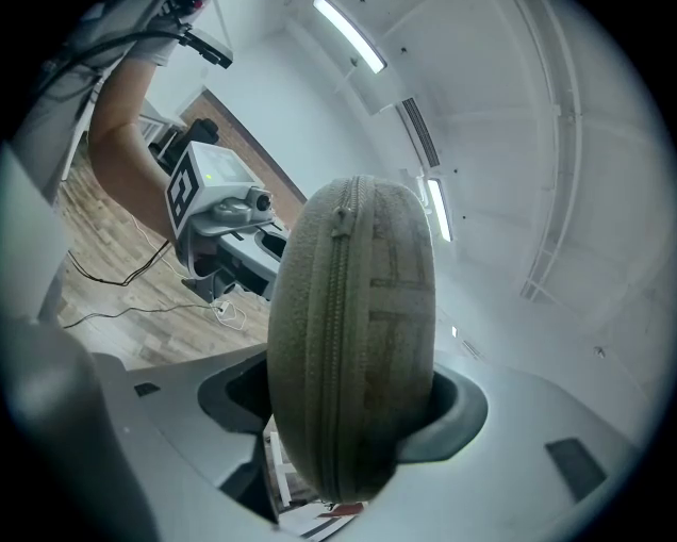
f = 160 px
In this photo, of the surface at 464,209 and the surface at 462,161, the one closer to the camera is the surface at 462,161.
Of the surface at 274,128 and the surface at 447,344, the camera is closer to the surface at 274,128.
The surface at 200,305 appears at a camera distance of 4.2 feet.
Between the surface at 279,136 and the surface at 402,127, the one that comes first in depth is the surface at 402,127.
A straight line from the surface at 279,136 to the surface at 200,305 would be 9.9 feet long.
